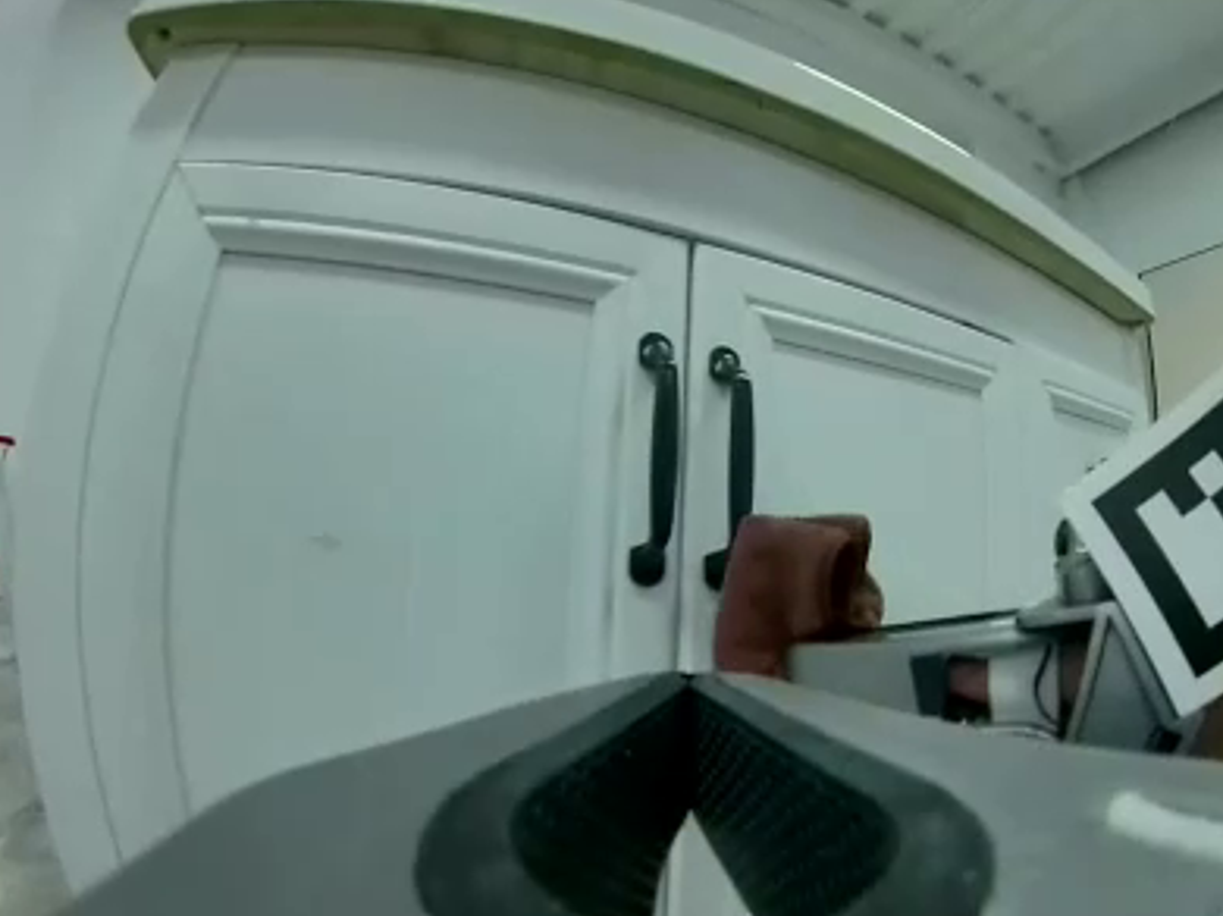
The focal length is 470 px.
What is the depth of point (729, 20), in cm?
168.6
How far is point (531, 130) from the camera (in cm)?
23.0
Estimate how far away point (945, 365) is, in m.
0.31
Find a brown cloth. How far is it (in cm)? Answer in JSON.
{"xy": [794, 585], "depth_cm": 17.5}
